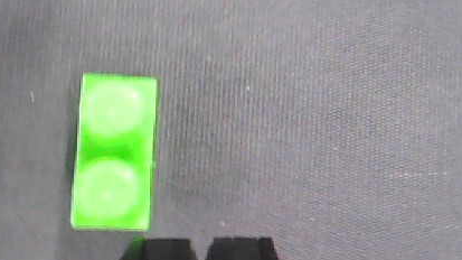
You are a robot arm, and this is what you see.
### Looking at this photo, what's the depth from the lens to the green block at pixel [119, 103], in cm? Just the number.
22.3

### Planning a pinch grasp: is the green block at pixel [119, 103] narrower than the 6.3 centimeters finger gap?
yes

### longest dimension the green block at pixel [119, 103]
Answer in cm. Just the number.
6.1

